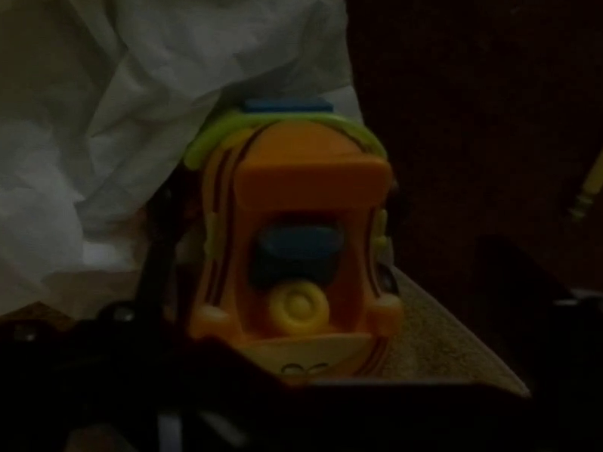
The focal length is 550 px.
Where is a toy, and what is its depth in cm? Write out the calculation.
Location: (295, 299)
Endpoints: (205, 241), (386, 241)
Span in the image = 386 − 205 = 181 px
Actual span ≈ 6.0 cm
Distance from the camera = focal length × actual span / span in the image = 550 × 6.0 / 181 = 18.2 cm
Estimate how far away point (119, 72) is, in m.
0.185
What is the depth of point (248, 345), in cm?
17.4
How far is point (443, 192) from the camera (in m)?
0.237
